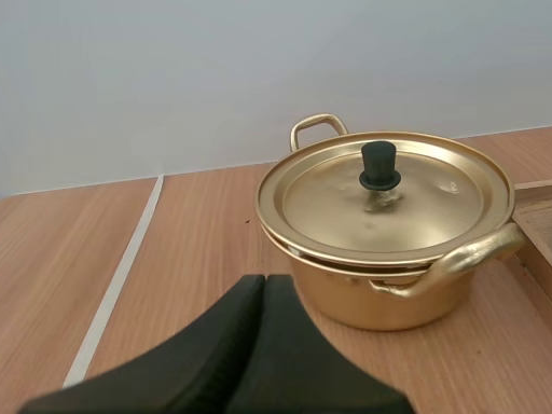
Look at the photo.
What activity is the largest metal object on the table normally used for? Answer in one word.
Cooking
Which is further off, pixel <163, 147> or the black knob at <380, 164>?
pixel <163, 147>
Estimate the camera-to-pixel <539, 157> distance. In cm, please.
41.6 centimeters
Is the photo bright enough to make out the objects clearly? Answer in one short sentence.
Yes, the scene is evenly lit and the objects are easy to see.
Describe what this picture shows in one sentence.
A gold-colored lidded pot with two side handles sits on a wood-grain table in front of a plain pale wall, with dark gripper fingers in the foreground.
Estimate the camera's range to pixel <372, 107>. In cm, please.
45.9 centimeters
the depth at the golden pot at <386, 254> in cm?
22.1 centimeters
